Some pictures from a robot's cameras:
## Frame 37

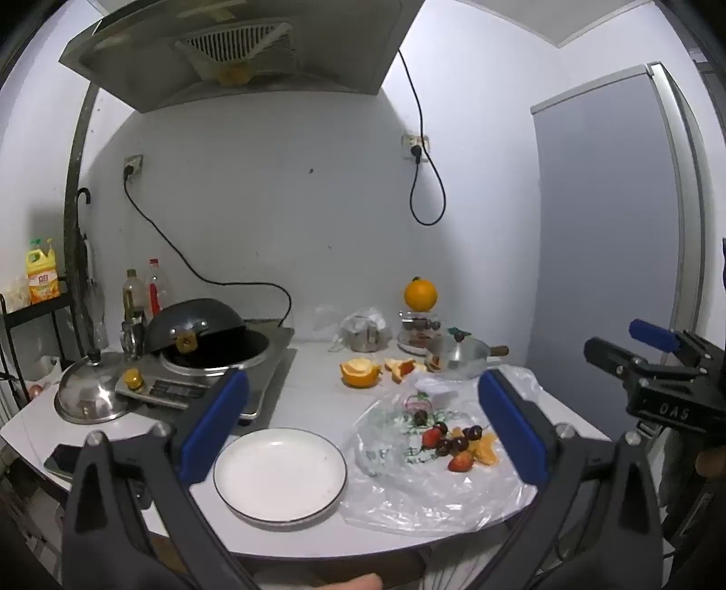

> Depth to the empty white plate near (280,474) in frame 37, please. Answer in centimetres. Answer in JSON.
{"answer_cm": 32.3}
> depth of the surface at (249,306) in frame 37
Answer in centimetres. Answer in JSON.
{"answer_cm": 82.9}
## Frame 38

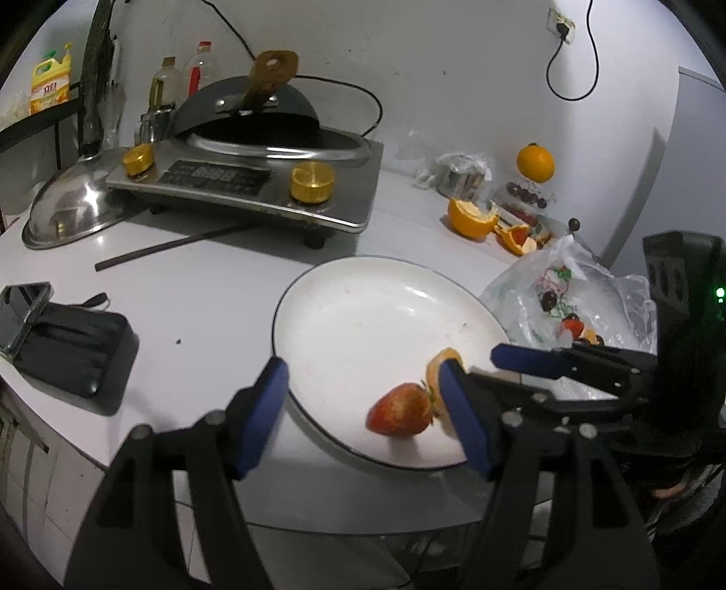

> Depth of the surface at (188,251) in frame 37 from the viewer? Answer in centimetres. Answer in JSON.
{"answer_cm": 76.8}
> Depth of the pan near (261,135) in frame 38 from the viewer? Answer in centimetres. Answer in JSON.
{"answer_cm": 31.0}
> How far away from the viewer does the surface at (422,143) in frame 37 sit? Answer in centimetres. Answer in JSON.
{"answer_cm": 81.2}
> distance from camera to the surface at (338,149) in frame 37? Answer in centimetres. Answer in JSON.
{"answer_cm": 78.8}
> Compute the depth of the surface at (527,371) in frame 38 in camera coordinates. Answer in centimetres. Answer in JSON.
{"answer_cm": 16.1}
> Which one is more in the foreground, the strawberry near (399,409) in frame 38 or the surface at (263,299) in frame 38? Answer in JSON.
{"answer": "strawberry near (399,409) in frame 38"}
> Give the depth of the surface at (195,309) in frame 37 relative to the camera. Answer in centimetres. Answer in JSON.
{"answer_cm": 58.1}
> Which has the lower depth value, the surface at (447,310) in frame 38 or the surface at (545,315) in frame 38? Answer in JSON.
{"answer": "surface at (447,310) in frame 38"}
